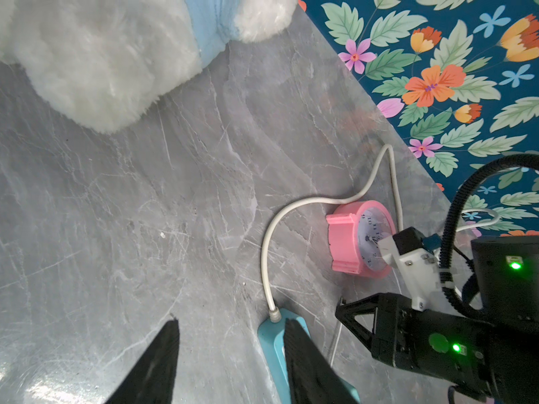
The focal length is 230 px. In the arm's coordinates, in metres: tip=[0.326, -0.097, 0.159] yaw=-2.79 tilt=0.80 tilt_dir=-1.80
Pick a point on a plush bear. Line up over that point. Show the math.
Plush bear: at (98, 69)
Where the gripper would land: (162, 282)
Error right in the image ≈ -0.062 m
Error up in the image ≈ 0.122 m
Image right, in the arm's axes = (cos(yaw), sin(yaw)) = (cos(-2.79), sin(-2.79)) = (-0.939, -0.344)
Image up, in the arm's axes = (-sin(yaw), cos(yaw)) = (0.344, -0.939)
Move = error right × image right + error up × image up = -0.062 × (-0.939, -0.344) + 0.122 × (0.344, -0.939) = (0.100, -0.093) m
New position = tip + move = (0.326, -0.097) + (0.100, -0.093) = (0.426, -0.190) m
Length of the move = √(0.100² + (-0.093)²) = 0.137 m
Lined up before moving (within 0.02 m)? 0.137 ≥ 0.02, so no
